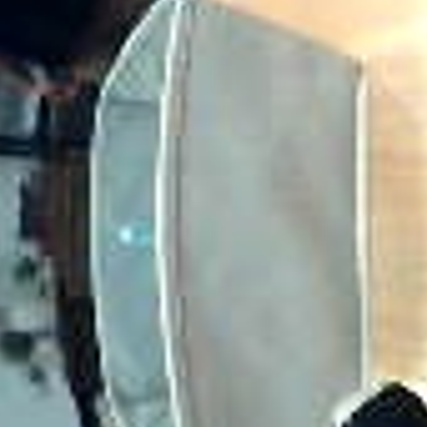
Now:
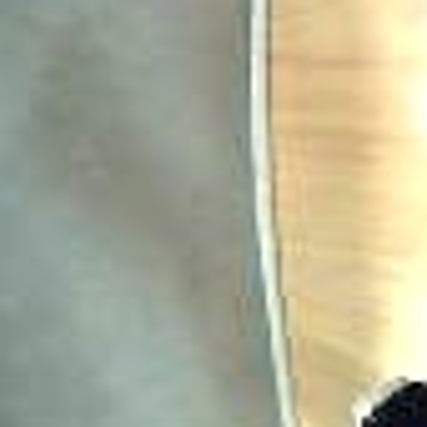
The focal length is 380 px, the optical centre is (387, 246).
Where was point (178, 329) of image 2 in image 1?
[319, 294]
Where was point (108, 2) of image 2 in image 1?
[298, 119]
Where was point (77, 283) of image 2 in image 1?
[279, 259]
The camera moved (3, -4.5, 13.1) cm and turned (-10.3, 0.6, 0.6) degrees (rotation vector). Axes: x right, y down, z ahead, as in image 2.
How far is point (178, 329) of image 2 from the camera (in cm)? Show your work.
Match in image 1: (319, 294)
Lens distortion: too large to triangulate
Depth ≈ 13.4 cm
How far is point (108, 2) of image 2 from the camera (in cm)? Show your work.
Match in image 1: (298, 119)
Lens distortion: too large to triangulate
Depth ≈ 9.4 cm
